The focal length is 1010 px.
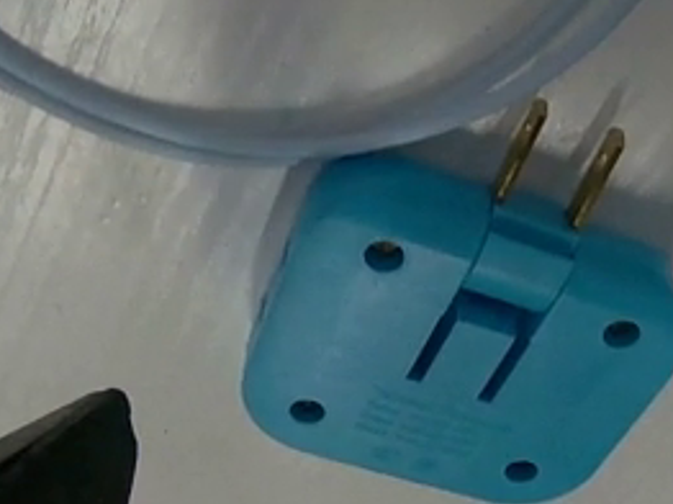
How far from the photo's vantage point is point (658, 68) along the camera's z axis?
0.144 metres

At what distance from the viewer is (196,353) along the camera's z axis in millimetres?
185

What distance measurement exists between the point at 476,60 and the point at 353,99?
0.019 m

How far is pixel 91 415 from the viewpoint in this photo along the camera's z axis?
5.44 inches

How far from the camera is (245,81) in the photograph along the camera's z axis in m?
0.151

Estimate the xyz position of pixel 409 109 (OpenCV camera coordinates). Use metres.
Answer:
(0.011, -0.021, 0.151)

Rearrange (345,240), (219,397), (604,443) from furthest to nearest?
(219,397) → (604,443) → (345,240)

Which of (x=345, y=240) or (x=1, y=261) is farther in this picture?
(x=1, y=261)

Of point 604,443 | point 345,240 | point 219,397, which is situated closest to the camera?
point 345,240

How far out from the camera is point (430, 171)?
153 mm

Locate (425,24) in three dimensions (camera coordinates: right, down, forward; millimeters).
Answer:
(13, -32, 143)

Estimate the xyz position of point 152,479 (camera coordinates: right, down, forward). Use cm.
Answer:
(-3.7, 4.6, 20.8)

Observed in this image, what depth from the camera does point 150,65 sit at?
0.495 feet

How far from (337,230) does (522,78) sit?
0.035 metres

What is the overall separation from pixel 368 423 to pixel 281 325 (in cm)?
2.4

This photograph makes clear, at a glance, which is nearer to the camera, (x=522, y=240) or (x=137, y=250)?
(x=522, y=240)

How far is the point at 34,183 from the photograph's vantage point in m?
0.165

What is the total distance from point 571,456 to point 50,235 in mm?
95

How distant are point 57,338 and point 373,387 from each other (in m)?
0.060

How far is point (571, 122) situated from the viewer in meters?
0.151

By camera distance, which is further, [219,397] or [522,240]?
[219,397]

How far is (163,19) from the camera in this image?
0.146m

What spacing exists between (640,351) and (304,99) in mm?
65
